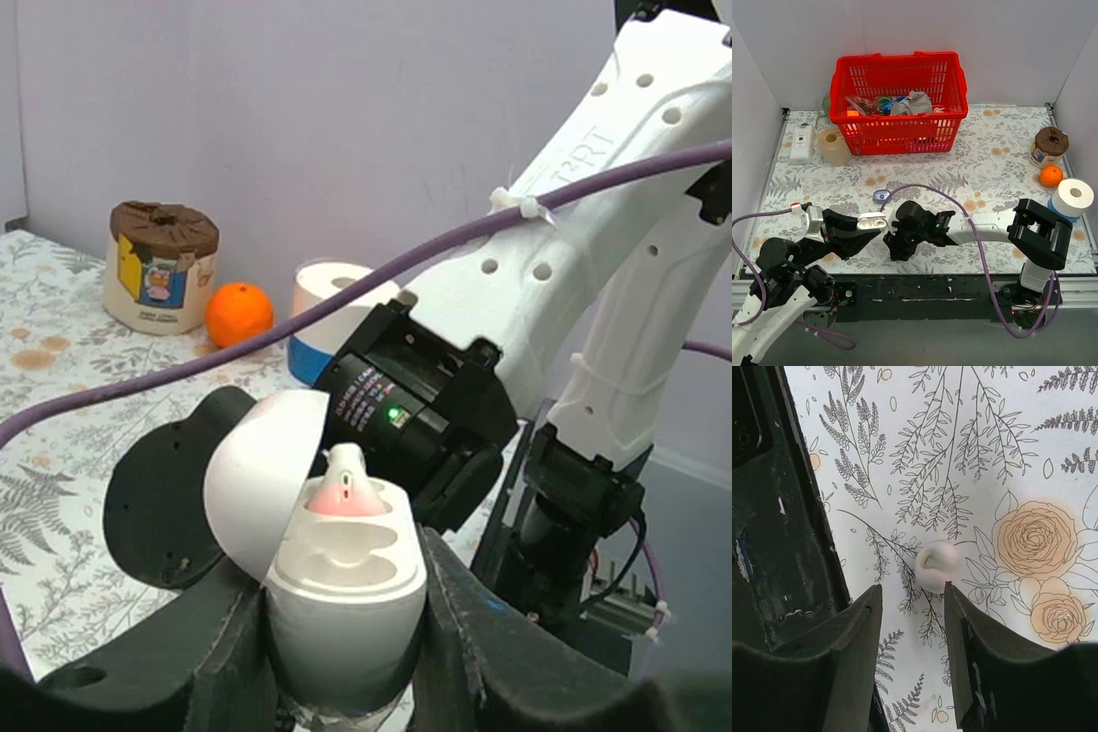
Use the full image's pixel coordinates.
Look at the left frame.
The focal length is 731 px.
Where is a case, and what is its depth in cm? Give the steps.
Pixel: (332, 577)
Edge pixels: (261, 402), (393, 707)
Size in the image = √((393 - 261)² + (707 - 402)²) = 332 px
Actual size ≈ 5.7 cm
Distance = focal length · actual size / size in the image = 731 · 5.7 / 332 = 12.6 cm
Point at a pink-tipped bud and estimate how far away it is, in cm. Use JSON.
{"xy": [341, 490], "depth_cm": 12.8}
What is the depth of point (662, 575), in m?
0.661
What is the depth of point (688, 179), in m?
0.327
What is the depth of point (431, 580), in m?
0.119
